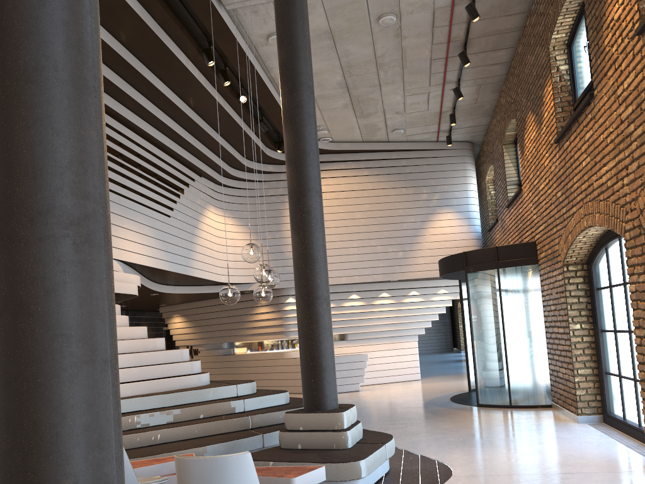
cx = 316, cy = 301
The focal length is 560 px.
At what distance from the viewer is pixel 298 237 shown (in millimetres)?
5899

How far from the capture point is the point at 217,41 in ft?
27.2

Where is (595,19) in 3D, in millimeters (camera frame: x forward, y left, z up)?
(5770, -2904, 2931)

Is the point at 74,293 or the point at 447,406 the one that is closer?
the point at 74,293

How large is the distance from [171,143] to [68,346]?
9.81 m

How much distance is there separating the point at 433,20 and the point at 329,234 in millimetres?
6264

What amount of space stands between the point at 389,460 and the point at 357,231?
843 cm

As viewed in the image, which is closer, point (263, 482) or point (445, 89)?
point (263, 482)

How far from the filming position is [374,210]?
14.0 meters

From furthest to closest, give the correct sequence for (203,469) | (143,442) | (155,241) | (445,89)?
(445,89), (155,241), (143,442), (203,469)

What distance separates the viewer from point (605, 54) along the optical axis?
5579 millimetres

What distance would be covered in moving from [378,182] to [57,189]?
13.0 metres

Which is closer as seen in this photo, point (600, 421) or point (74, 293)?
point (74, 293)

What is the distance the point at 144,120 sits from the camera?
378 inches

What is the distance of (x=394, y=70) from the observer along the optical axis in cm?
1004

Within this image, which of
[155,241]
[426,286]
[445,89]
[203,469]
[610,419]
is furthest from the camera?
[426,286]

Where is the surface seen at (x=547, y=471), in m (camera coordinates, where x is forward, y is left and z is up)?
(5.41, -2.26, -1.65)

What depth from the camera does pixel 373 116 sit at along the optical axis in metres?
12.1

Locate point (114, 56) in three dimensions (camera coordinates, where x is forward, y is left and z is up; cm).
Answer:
(778, 283, 344)

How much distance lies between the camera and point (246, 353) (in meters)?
15.9

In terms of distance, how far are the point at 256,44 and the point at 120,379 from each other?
18.3 feet

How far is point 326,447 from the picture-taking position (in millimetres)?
5527

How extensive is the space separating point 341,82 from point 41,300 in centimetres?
984
